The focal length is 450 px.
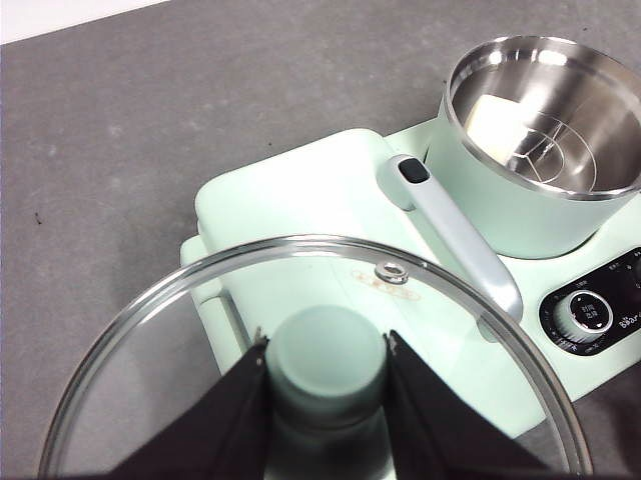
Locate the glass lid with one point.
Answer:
[201,331]

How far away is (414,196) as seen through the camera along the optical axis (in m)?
0.307

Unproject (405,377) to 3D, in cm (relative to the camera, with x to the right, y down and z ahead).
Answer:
(1.6, 2.8, 9.3)

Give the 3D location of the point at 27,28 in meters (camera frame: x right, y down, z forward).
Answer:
(-0.366, -0.259, 0.553)

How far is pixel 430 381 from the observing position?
3.63 inches

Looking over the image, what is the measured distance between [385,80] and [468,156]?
0.270m

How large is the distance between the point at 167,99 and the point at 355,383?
1.621 ft

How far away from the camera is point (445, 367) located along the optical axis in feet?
0.843

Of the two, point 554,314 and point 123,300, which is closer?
point 554,314

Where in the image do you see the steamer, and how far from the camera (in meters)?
(521, 214), 0.314 meters

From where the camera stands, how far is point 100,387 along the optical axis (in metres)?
0.145

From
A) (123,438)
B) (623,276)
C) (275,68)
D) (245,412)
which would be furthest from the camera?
(275,68)

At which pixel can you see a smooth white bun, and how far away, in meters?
(491,120), 0.361 meters

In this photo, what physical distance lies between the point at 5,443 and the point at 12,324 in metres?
0.095

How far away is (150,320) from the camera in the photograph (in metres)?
0.163

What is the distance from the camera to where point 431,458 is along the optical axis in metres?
0.072

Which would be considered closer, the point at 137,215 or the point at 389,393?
the point at 389,393

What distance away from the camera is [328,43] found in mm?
574

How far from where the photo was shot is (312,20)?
0.598m

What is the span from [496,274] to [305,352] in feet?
0.639
